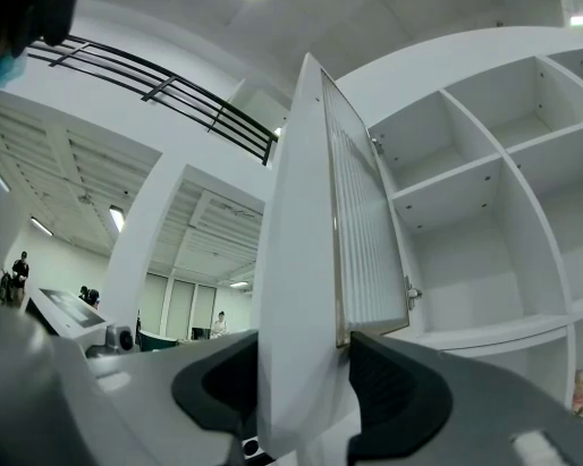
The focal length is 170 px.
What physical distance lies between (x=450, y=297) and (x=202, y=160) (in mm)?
1738

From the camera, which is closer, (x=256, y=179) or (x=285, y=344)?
(x=285, y=344)

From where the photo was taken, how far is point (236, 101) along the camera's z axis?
3.438 meters

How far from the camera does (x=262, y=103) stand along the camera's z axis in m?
3.538

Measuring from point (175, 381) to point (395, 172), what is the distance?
78.8 centimetres

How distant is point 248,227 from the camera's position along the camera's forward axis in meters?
2.489

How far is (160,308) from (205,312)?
1562mm

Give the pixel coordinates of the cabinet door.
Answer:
(298, 247)

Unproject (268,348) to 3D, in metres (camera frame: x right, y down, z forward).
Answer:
(-0.013, 0.057, 0.074)

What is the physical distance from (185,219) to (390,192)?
2.507 meters

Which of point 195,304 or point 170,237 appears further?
point 195,304

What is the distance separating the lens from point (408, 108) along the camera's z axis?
0.403 meters

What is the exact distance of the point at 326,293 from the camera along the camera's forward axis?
0.105 m

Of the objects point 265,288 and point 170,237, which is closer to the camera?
point 265,288

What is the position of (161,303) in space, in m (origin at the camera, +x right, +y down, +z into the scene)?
(-4.241, 2.147, 4.616)

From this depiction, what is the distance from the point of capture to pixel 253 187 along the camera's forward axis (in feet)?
5.262

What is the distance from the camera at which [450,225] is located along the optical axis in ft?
1.279

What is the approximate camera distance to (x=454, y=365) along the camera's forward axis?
34 mm
